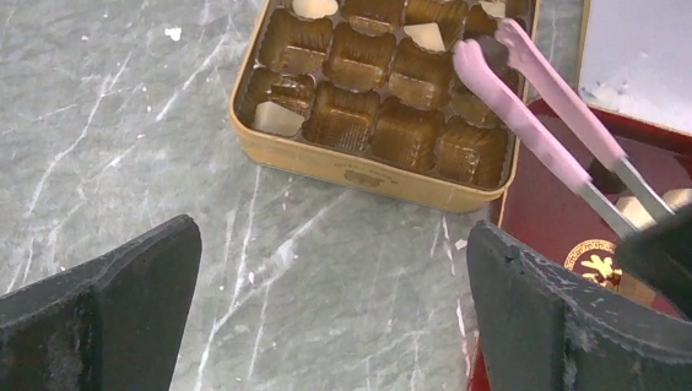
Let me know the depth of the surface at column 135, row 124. 371 mm.
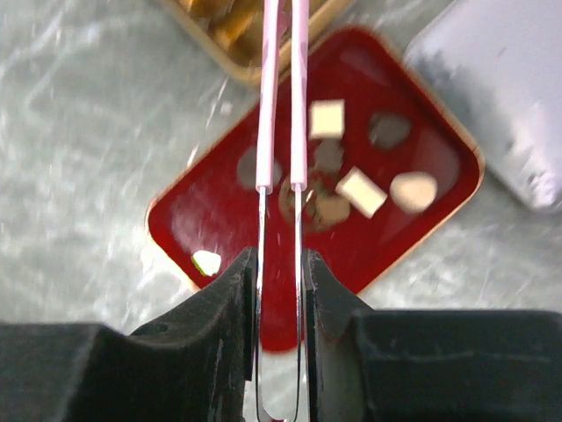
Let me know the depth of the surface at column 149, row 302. 338 mm.
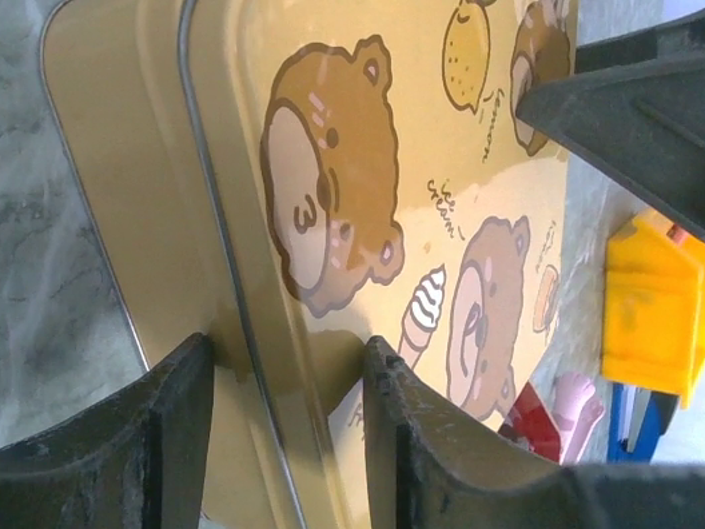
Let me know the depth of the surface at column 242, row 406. 141 mm.
